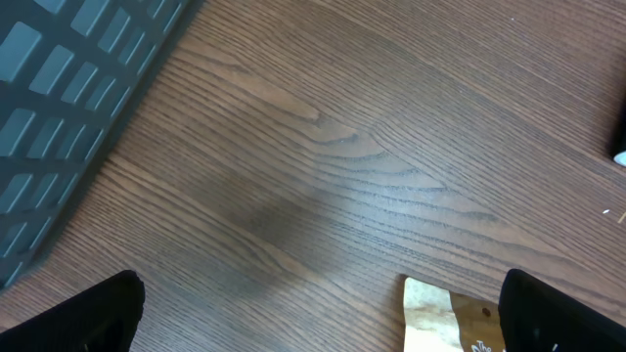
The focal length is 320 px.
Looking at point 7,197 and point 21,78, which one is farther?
point 7,197

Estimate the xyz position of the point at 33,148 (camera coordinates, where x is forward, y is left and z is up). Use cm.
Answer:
(17.9, 16.0, 1.6)

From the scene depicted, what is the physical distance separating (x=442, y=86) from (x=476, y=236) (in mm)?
141

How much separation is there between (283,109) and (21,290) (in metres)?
0.274

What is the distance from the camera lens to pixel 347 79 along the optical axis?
0.952ft

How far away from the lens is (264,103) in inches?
11.24

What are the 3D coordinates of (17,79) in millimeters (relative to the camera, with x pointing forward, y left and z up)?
(147, 139, 45)

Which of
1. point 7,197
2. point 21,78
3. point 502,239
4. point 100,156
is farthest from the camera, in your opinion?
point 502,239

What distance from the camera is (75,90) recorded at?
18.7 cm

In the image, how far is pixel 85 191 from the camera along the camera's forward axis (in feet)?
0.882

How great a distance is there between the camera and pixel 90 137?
9.01 inches

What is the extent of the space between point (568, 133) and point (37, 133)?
0.414 meters

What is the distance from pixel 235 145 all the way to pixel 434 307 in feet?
0.722

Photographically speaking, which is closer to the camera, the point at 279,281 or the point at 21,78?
the point at 21,78

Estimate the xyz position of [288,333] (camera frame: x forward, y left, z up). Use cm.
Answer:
(27.7, 2.3, -13.8)

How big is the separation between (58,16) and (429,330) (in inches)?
11.92

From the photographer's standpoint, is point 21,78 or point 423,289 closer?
point 21,78

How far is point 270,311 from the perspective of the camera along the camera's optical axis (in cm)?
27.7

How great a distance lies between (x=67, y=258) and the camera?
27.2 cm

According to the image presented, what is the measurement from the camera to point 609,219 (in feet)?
0.969

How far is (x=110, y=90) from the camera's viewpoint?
0.722ft

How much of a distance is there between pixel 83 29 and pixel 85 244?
18.8cm

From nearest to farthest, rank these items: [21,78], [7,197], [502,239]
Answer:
1. [21,78]
2. [7,197]
3. [502,239]
